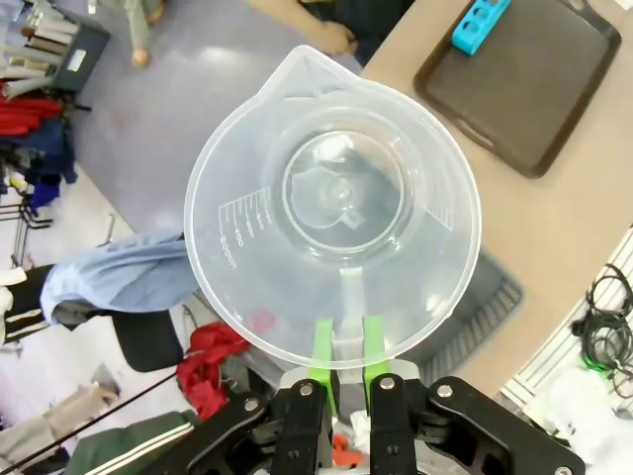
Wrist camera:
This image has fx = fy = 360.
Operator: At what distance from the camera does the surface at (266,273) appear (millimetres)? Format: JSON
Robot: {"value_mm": 144}
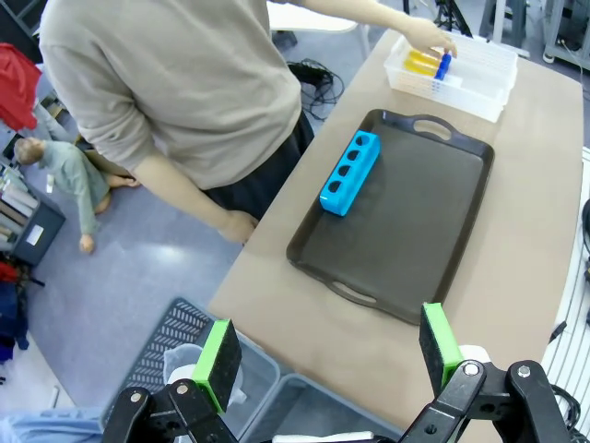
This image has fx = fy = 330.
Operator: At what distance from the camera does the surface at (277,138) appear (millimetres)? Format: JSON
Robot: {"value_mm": 691}
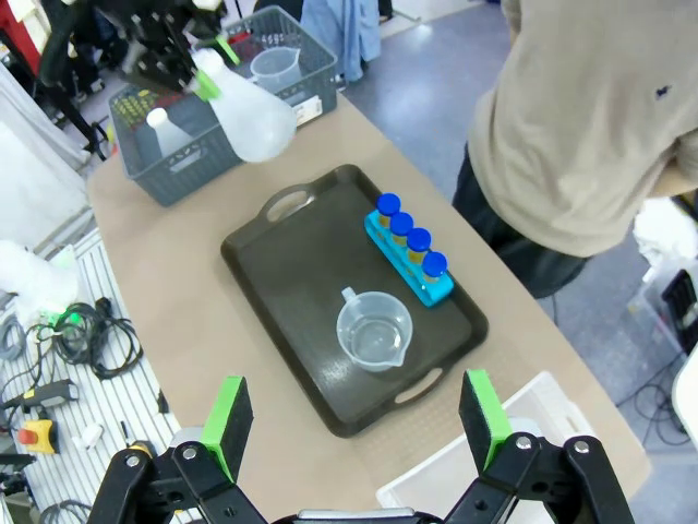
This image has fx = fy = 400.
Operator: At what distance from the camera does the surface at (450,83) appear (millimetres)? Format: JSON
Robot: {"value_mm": 1995}
